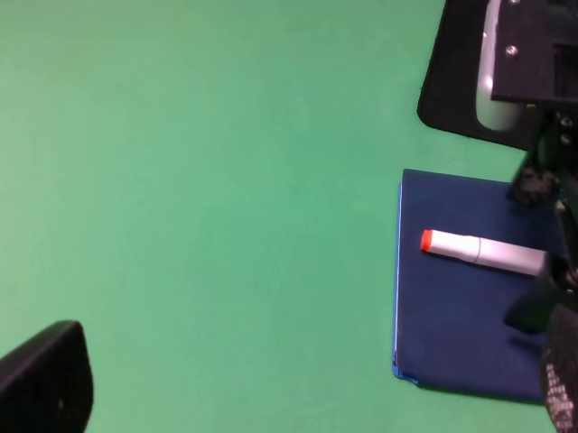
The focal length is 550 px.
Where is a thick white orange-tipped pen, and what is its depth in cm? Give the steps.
Location: (482, 252)
Opposite edges: (479, 263), (484, 239)
Apparent span = √((484 - 479)² + (263 - 239)²) = 25 px
True span ≈ 1.7 cm
Depth = focal length × true span / apparent span = 550 × 1.7 / 25 = 37.4 cm
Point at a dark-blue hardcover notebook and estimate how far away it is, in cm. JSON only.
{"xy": [454, 345], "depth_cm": 35.7}
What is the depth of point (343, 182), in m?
0.43
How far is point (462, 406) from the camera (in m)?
0.35
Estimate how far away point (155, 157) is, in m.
0.44
